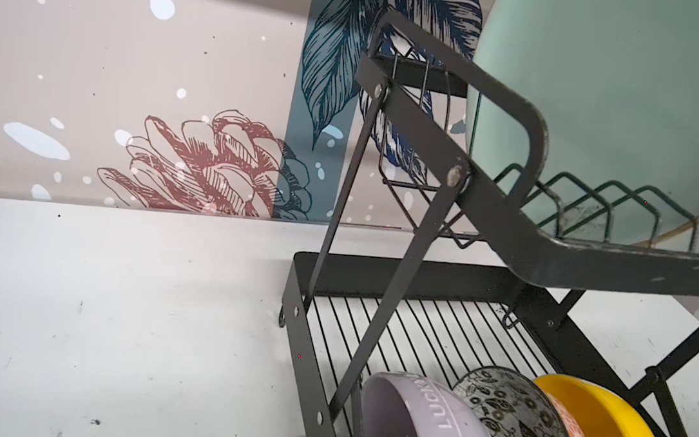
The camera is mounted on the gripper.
(1) Where along the depth axis is point (547, 410), counting from the camera? Answer in a sentence.
Solution: The camera's distance to point (547, 410) comes out to 27.8 centimeters.
(2) what's the gap in depth from point (292, 298) to point (153, 126)
Answer in a sentence.
Solution: The distance from the camera to point (153, 126) minus the distance to point (292, 298) comes out to 10.8 centimeters.
(3) Could you check which is nearer to the camera, point (326, 29) or point (66, 36)? Answer in a sentence.
Solution: Of point (66, 36) and point (326, 29), the one nearer the lens is point (66, 36).
(4) Can you tell how far point (228, 262) is from the camera? Answer in a sentence.
Solution: Relative to the camera, point (228, 262) sits at a depth of 46.8 centimeters.
(5) Compute the depth of point (142, 200) in camera coordinates. Answer in a sentence.
Solution: In this image, the depth of point (142, 200) is roughly 52.7 centimeters.
